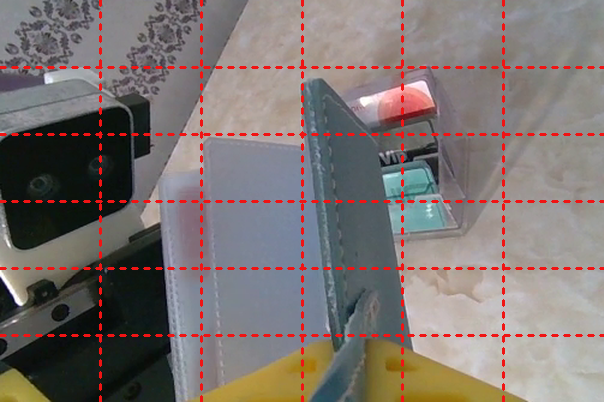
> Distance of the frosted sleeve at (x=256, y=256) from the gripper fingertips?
approximately 4.6 cm
